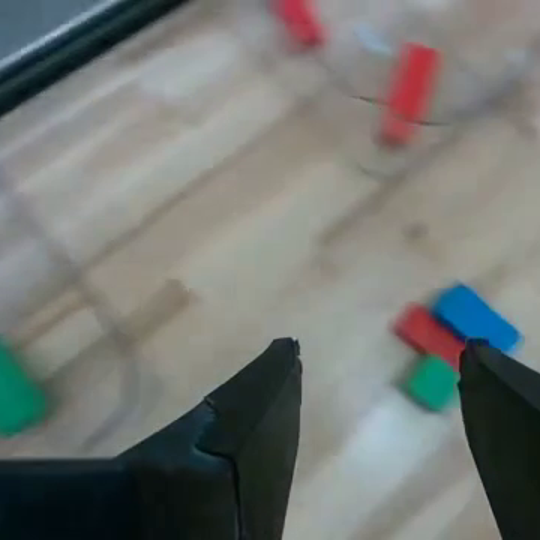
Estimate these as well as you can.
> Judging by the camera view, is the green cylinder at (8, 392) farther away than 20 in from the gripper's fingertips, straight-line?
No
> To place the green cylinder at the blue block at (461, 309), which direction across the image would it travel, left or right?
right
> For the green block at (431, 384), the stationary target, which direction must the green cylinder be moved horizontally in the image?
right
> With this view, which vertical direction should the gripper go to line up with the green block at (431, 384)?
down
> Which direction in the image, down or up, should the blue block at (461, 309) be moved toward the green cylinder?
down
